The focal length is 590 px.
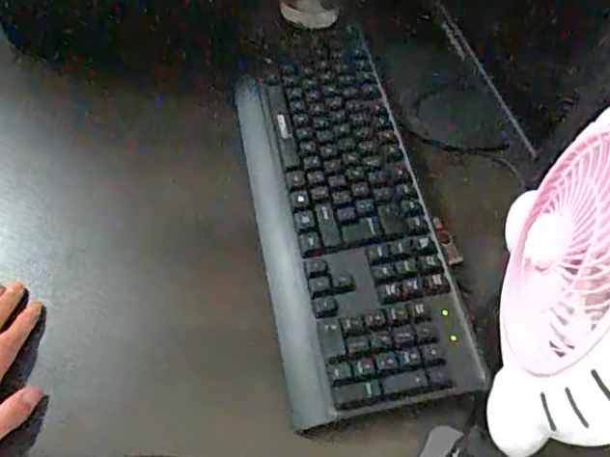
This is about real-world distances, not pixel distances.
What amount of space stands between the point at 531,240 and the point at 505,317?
76mm

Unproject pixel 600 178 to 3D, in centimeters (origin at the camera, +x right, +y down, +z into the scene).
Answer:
(21.0, -3.5, 42.2)

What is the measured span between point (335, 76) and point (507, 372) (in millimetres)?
356

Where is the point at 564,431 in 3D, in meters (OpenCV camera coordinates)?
(0.170, 0.133, 0.388)

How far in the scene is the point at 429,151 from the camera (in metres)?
0.669

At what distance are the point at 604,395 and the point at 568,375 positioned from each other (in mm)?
28

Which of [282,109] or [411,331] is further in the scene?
[282,109]

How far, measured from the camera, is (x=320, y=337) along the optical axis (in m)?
0.505

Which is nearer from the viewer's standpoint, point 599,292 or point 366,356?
point 599,292

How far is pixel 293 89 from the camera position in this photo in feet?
2.099

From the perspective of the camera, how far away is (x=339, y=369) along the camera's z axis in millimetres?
482

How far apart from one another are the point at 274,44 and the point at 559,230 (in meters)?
0.380

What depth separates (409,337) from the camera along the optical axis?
1.627 feet

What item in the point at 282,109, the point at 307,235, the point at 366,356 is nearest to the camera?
the point at 366,356

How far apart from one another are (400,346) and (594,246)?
174mm

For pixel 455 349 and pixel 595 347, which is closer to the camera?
pixel 595 347

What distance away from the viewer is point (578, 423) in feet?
1.243

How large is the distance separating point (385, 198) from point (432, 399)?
0.633 ft

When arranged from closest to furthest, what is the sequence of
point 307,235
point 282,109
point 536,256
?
1. point 536,256
2. point 307,235
3. point 282,109

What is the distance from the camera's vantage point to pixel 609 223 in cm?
38.6

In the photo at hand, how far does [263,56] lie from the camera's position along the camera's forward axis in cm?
65.2

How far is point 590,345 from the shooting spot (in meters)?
0.369

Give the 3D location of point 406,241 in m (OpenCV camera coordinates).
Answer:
(0.093, 0.012, 0.541)
